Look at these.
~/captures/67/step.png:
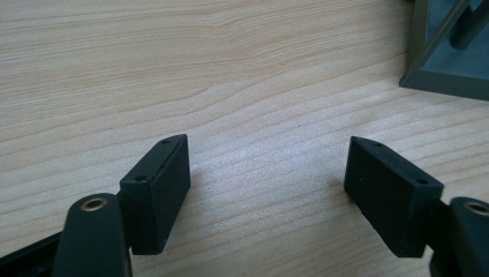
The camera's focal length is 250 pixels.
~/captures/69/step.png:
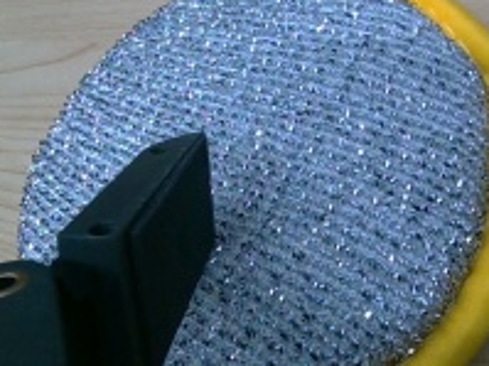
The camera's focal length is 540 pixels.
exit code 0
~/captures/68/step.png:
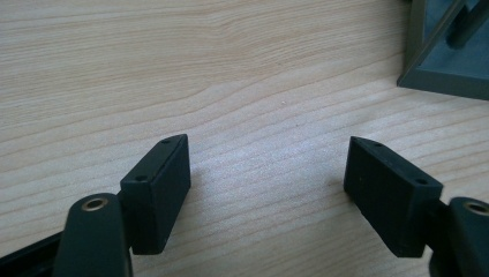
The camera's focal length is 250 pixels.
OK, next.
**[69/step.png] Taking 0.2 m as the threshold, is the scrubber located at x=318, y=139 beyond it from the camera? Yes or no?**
No.

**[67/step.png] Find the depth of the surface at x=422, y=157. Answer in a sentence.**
I'd estimate 0.121 m.

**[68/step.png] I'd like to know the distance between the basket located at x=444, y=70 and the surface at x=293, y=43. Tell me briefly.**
Straight line: 0.081 m.

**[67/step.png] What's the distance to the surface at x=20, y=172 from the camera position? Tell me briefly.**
0.114 m.

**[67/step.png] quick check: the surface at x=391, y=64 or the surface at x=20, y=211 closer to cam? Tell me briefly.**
The surface at x=20, y=211.

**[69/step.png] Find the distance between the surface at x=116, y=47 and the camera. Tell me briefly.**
Approximately 0.143 m.

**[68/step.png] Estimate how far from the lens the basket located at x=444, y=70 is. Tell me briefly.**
Approximately 0.127 m.

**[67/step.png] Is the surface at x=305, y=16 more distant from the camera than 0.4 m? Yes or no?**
No.

